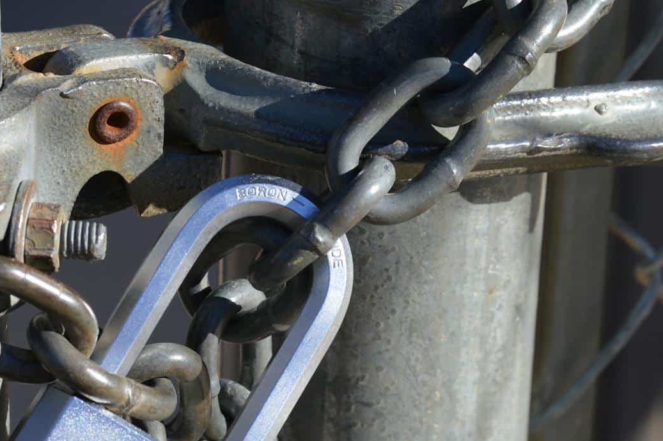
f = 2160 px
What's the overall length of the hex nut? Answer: around 0.015 m
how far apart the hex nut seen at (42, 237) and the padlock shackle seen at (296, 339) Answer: around 0.065 m
